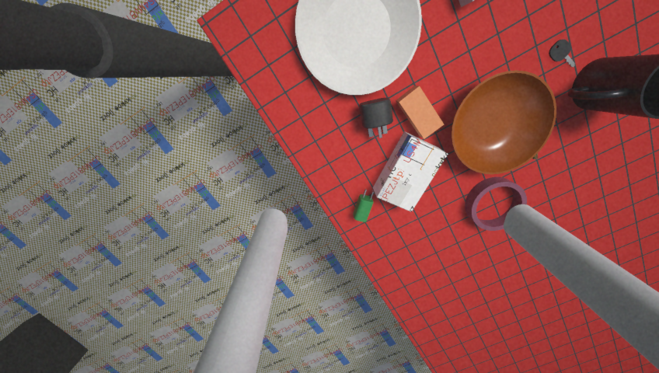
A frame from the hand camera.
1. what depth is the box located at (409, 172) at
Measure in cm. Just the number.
42
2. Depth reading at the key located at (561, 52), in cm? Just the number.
39
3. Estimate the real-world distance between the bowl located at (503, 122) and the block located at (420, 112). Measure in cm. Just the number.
14
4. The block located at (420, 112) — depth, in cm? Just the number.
40
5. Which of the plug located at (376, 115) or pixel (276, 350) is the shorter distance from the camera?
plug located at (376, 115)
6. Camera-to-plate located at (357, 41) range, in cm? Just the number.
38
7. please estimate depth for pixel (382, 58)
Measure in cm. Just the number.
39
